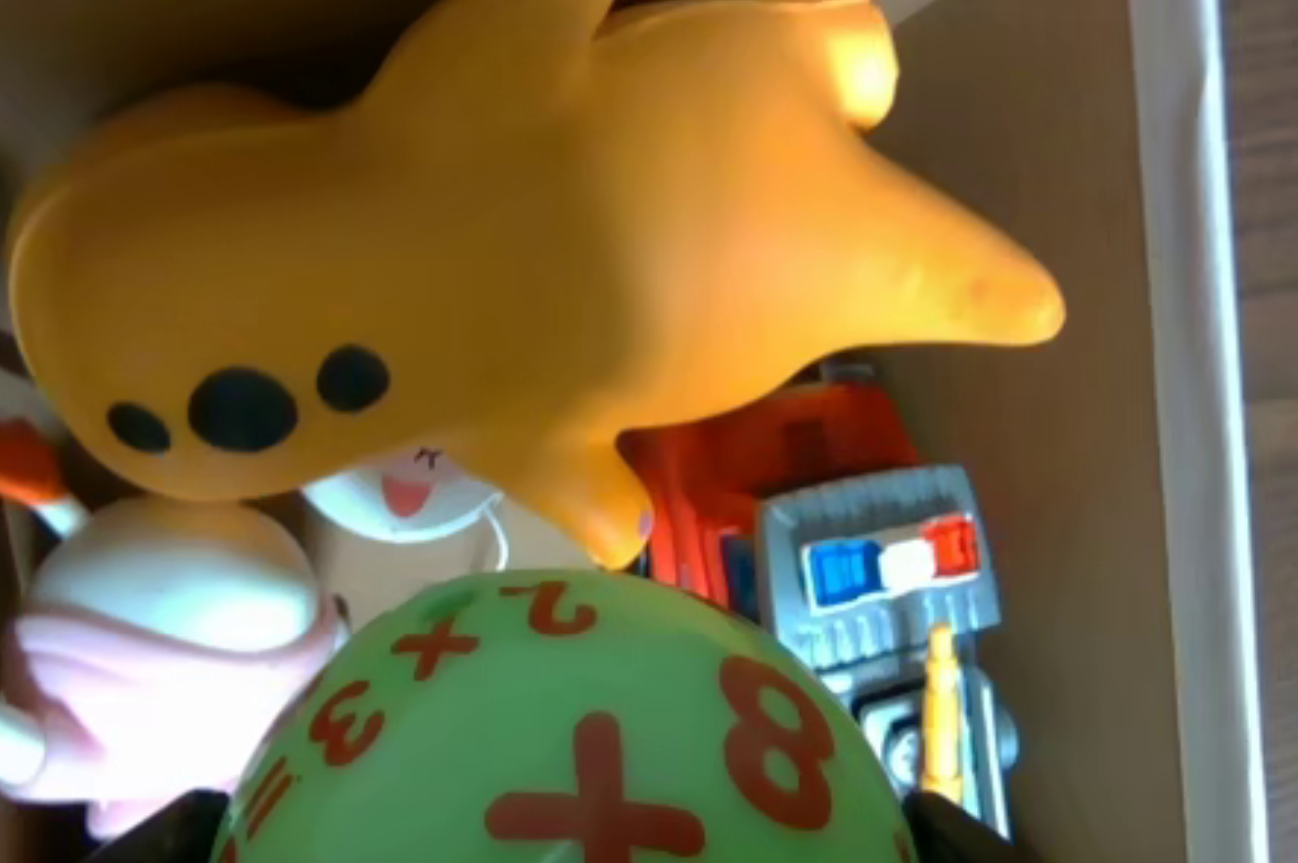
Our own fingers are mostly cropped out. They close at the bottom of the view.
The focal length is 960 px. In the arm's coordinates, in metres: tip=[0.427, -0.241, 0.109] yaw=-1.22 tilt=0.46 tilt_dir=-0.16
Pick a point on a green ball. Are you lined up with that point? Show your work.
Green ball: pixel (562, 832)
Where the gripper would land: (539, 845)
Gap right in the picture: about -0.005 m, after correcting for the viewing angle (in raw pixels, the point is right of the landing spot)
Gap up in the picture: about 0.012 m
Picture right, in the arm's axes = (cos(yaw), sin(yaw)) = (cos(-1.22), sin(-1.22)) = (0.344, -0.939)
Picture up, in the arm's axes = (-sin(yaw), cos(yaw)) = (0.939, 0.344)
Move = gap right * picture right + gap up * picture up = -0.005 * (0.344, -0.939) + 0.012 * (0.939, 0.344) = (0.010, 0.009) m
Goal = tip + move = (0.427, -0.241) + (0.010, 0.009) = (0.437, -0.232) m
Distance to move = sqrt(0.010^2 + 0.009^2) = 0.013 m
Lined up (within 0.02 m)? 0.013 < 0.02, so yes
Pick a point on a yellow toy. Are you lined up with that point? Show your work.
Yellow toy: pixel (503, 265)
Where the gripper would land: (539, 845)
Gap right in the picture: about 0.003 m
Gap up in the picture: about 0.065 m
Picture right, in the arm's axes = (cos(yaw), sin(yaw)) = (cos(-1.22), sin(-1.22)) = (0.344, -0.939)
Picture up, in the arm's axes = (-sin(yaw), cos(yaw)) = (0.939, 0.344)
Move = gap right * picture right + gap up * picture up = 0.003 * (0.344, -0.939) + 0.065 * (0.939, 0.344) = (0.062, 0.020) m
Goal = tip + move = (0.427, -0.241) + (0.062, 0.020) = (0.489, -0.221) m
Distance to move = sqrt(0.062^2 + 0.020^2) = 0.065 m
Lined up (within 0.02 m)? 0.065 >= 0.02, so no
